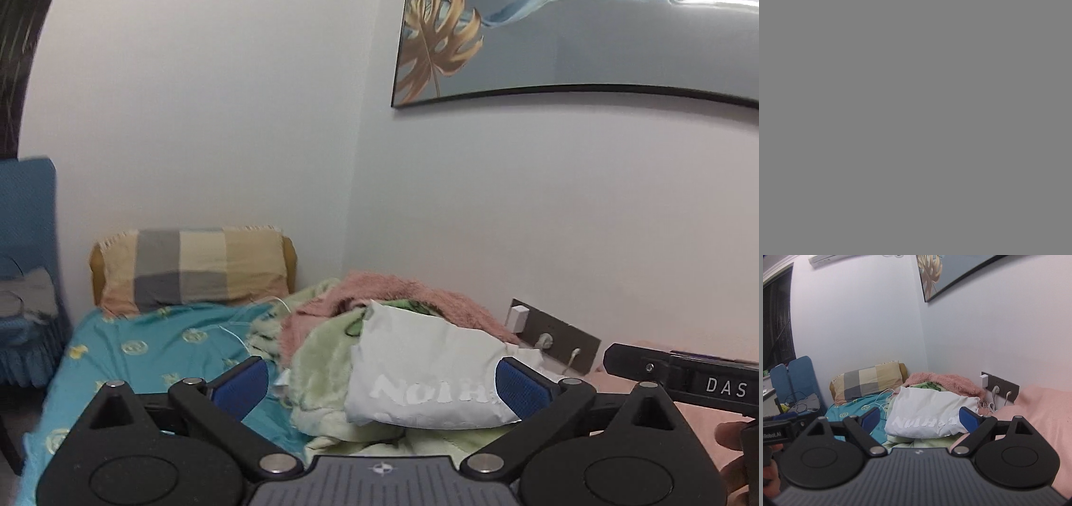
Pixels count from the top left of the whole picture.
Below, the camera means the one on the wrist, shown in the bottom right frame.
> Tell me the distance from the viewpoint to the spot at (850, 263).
Seen from the camera, the spot at (850, 263) lies at a depth of 1138 mm.
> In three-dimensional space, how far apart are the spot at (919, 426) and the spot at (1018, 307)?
Going straight from the spot at (919, 426) to the spot at (1018, 307) covers 526 mm.
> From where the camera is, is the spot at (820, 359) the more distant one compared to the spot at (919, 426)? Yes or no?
yes
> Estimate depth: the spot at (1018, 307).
Seen from the camera, the spot at (1018, 307) lies at a depth of 390 mm.
